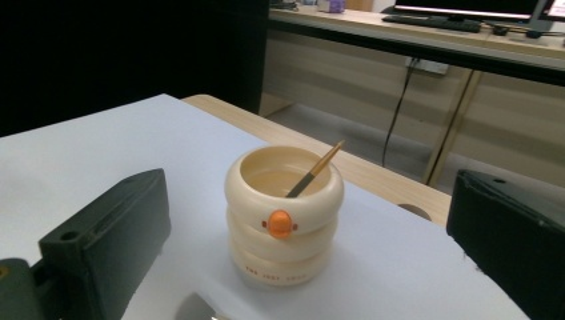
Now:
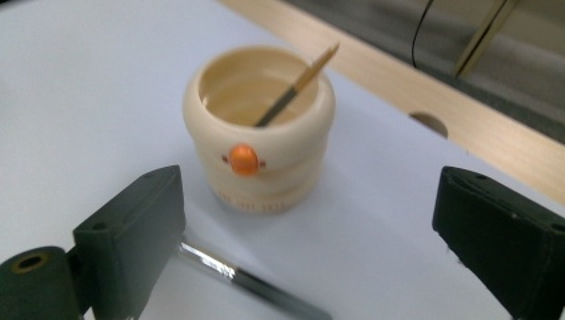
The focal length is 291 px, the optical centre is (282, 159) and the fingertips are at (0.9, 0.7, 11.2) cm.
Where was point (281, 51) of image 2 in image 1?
[298, 149]
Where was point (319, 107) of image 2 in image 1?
[332, 187]
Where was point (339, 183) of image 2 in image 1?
[348, 260]
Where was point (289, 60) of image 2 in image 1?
[304, 157]
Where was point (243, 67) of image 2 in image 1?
[269, 162]
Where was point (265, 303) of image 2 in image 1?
out of view
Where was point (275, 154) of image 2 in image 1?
[304, 218]
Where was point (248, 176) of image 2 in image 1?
[281, 240]
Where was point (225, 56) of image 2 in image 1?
[257, 151]
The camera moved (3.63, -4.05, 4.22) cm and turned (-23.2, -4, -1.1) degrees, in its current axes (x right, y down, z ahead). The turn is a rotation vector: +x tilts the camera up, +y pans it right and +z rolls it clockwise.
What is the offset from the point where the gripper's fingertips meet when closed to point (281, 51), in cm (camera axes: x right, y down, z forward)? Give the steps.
Match in image 1: (298, 149)
Lens distortion: small
Without the rotation = (298, 149) rotated by (23.2, 4, 1.1) degrees = (323, 22)
Shift in x = 323 - 281 = 42 px
Pixels from centre = 323 - 282 = 41 px
Depth = (focal length * move right - pixels from centre * move ahead) / shift = (291 * 3.63 - 41 * 4.22) / 42 = (1056.33 - 173.02) / 42 = 883.31 / 42 = 21.0 cm
Right of the camera = (x - centre x) * depth / focal length = (281 - 282) * 21.0 / 291 = -0.1 cm
Down from the camera = (y - centre y) * depth / focal length = (51 - 159) * 21.0 / 291 = -7.8 cm
From the fingertips = (right, down, depth) - fingertips = (-0.1, -7.8, 21.0) - (0.9, 0.7, 11.2) = (-1.0, -8.5, 9.8) cm
Between the fingers? no
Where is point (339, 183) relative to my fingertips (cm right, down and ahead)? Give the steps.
Match in image 1: (348, 260)
Lens distortion: small
Without the rotation = (348, 260) rotated by (23.2, 4, 1.1) degrees = (365, 140)
Shift in y = 140 - 183 = -43 px
Pixels from centre = 140 - 159 = -19 px
Depth = (focal length * move down - pixels from centre * move ahead) / shift = (291 * (-4.05) - (-19) * 4.22) / (-43) = (-1178.55 - (-80.18)) / (-43) = -1098.37 / (-43) = 25.5 cm
Right of the camera = (x - centre x) * depth / focal length = (339 - 282) * 25.5 / 291 = 5.0 cm
Down from the camera = (y - centre y) * depth / focal length = (183 - 159) * 25.5 / 291 = 2.1 cm
From the fingertips = (right, down, depth) - fingertips = (5.0, 2.1, 25.5) - (0.9, 0.7, 11.2) = (4.1, 1.4, 14.3) cm
Between the fingers? no
